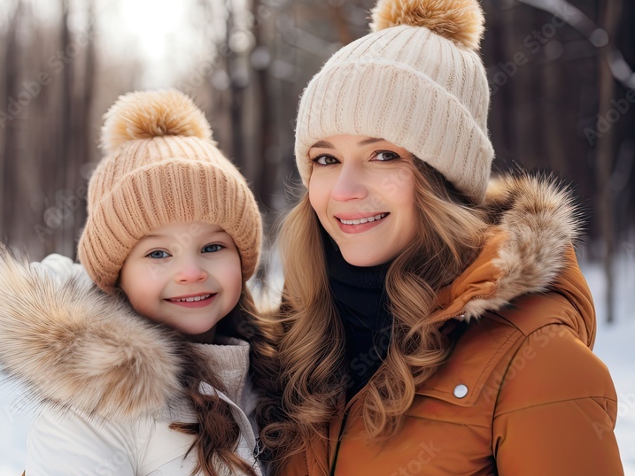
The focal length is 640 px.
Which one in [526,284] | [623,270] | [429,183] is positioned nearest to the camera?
[526,284]

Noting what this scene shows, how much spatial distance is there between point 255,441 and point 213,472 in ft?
0.82

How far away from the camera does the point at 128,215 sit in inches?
86.0

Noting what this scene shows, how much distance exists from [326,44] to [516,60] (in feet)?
30.8

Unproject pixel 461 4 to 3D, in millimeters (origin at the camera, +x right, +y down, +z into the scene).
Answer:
(503, -817, 2250)

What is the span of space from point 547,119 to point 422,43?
14766 millimetres

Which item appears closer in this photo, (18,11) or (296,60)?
(18,11)

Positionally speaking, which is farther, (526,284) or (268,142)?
(268,142)

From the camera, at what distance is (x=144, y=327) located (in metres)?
2.00

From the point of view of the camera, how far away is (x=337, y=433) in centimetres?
198

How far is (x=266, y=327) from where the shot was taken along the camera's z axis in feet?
8.28

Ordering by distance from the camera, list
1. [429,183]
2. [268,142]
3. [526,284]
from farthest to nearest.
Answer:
[268,142] > [429,183] > [526,284]

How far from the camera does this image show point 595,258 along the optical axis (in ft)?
55.0

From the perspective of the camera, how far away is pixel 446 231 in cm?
200

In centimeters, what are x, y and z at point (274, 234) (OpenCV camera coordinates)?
(-19, -1, 277)

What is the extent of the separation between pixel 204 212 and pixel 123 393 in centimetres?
69

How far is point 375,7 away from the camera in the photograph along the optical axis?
2459mm

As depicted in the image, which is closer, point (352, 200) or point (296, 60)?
point (352, 200)

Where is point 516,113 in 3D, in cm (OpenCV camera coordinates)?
(418, -262, 1367)

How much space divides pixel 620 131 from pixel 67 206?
38.1 ft

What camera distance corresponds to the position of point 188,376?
2.03m

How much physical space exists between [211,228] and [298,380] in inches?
24.1

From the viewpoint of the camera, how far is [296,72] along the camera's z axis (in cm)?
2134
